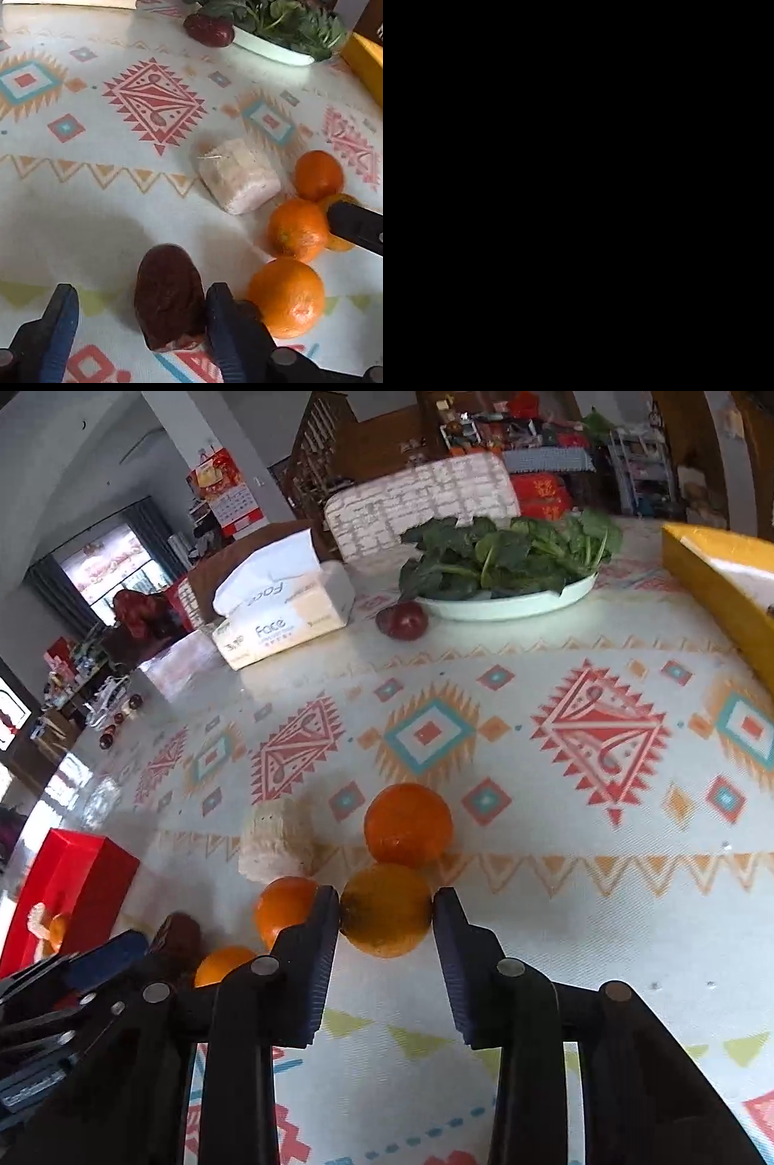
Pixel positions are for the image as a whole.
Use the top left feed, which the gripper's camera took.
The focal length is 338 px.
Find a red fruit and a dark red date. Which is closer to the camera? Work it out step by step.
Red fruit: pixel (210, 29), depth ≈ 28.4 cm
Dark red date: pixel (169, 307), depth ≈ 11.4 cm
Comparison: 11.4 < 28.4
Closer to the camera: dark red date
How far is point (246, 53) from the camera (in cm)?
31.5
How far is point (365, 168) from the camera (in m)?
0.247
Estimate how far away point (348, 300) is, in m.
0.164
